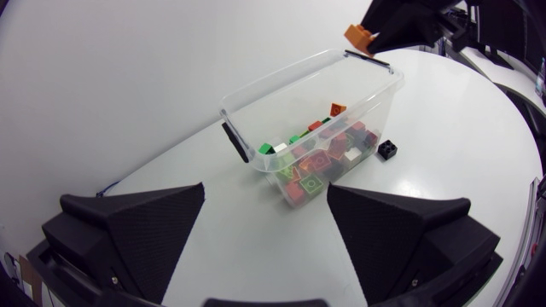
Question: Tell me the distance from the viewpoint to the spot at pixel (137, 94). Don't use digits.
Answer: Four hundred forty-eight millimetres.

Question: Estimate, in the real 3D scene, the distance from the spot at pixel (137, 94) to the spot at pixel (175, 53). Don't use digits.
Answer: One hundred fifty-six millimetres.

Question: From where the camera stands, is the spot at pixel (169, 20) or the spot at pixel (175, 53) closer?
Answer: The spot at pixel (169, 20).

Question: Range to the spot at pixel (249, 301)? Don't use digits.
Answer: Two hundred twenty-five millimetres.

Question: please estimate depth for the spot at pixel (271, 87)
Don't use digits.
Answer: Three hundred fifty millimetres.

Question: How far does the spot at pixel (203, 163) lie from the point of view of this shot? Don't use digits.
Answer: Four hundred eighty-four millimetres.

Question: At what distance from the camera does the spot at pixel (367, 149) appear? Don't use digits.
Answer: Three hundred thirty-six millimetres.

